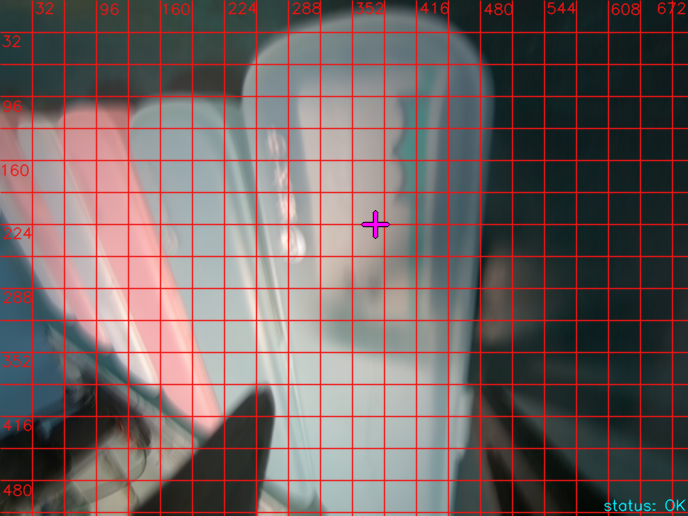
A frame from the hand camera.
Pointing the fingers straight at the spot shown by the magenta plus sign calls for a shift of 2 millimetres left and 56 millimetres up.
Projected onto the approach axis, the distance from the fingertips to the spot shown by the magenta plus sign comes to 12 millimetres.
